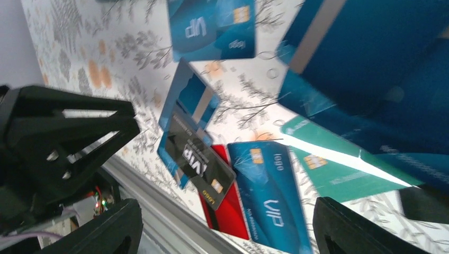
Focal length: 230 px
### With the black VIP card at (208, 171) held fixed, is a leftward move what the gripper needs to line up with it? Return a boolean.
true

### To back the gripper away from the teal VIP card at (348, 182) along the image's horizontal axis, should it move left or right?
left

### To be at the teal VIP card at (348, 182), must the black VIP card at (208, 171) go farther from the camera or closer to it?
closer

